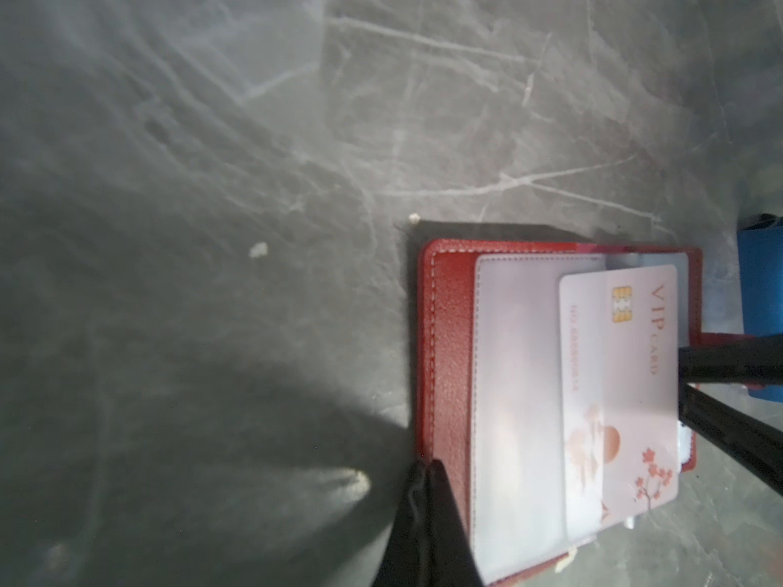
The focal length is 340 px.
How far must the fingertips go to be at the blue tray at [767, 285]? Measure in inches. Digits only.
8.7

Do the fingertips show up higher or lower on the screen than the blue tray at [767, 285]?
lower

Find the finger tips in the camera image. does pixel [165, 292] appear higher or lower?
higher

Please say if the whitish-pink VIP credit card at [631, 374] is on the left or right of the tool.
right

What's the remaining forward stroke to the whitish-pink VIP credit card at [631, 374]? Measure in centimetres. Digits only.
3.2

